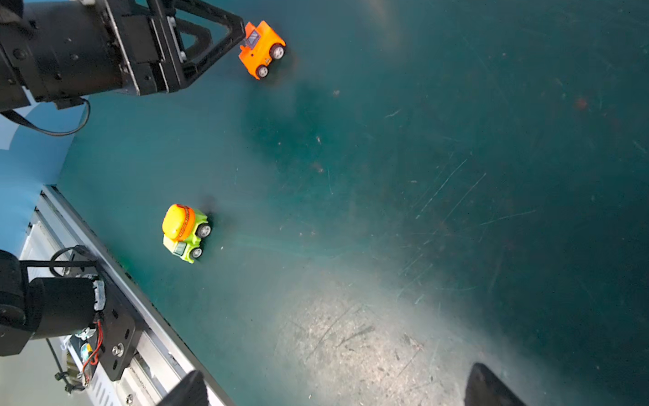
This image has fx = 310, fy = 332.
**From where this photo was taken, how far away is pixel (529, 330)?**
0.166 m.

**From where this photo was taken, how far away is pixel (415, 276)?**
0.202 m.

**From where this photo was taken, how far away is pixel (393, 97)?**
0.237 m.

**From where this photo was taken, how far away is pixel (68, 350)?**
0.416 m.

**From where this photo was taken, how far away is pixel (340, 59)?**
0.270 m.

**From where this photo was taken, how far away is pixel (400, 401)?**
0.193 m.

